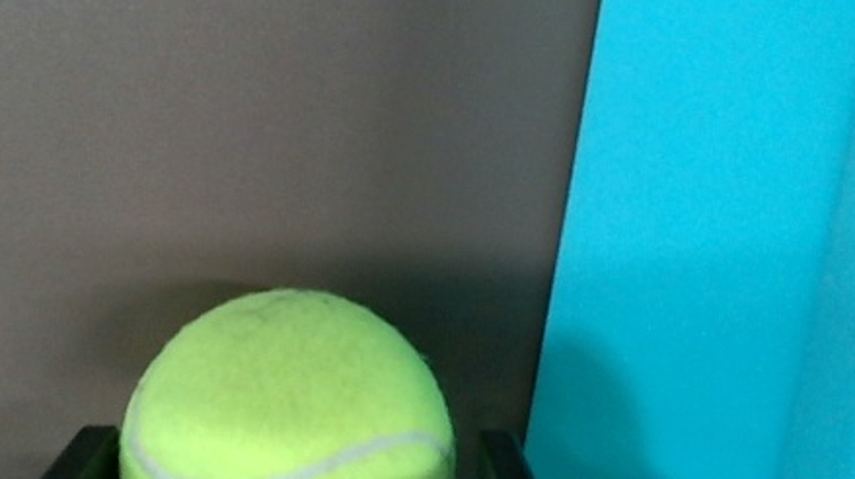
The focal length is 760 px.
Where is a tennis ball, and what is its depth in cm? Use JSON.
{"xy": [285, 441], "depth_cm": 12.0}
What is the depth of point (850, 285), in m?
0.10
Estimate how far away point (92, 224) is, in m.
0.17
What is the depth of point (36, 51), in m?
0.16
